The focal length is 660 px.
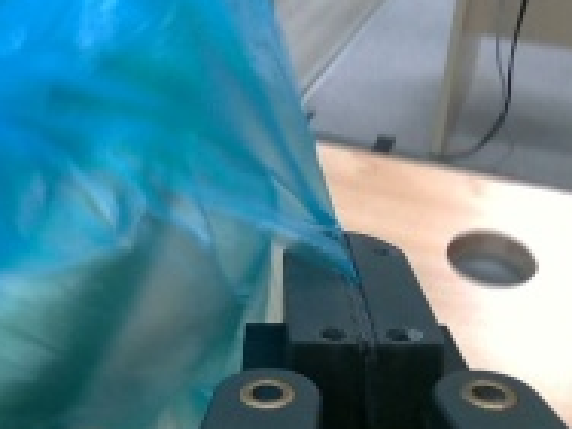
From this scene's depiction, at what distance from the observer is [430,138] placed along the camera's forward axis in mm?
1835

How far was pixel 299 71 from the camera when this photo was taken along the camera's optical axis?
2.173 meters

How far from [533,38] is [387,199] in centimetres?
123.3

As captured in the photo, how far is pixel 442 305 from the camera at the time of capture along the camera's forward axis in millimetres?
340

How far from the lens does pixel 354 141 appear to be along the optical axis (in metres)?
1.820

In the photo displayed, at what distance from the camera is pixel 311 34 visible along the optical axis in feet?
7.959

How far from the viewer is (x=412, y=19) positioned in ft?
8.431

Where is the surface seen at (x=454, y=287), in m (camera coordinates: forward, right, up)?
(0.352, 0.090, -0.039)

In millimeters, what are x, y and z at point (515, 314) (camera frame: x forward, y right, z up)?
(335, 117, -51)

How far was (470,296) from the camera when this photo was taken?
34.6 centimetres

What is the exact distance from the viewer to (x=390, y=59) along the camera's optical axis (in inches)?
89.36

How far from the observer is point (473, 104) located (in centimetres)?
199.7

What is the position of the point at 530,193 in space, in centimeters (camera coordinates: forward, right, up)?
(42.6, 15.8, 1.3)

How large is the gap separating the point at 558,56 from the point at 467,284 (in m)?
2.206
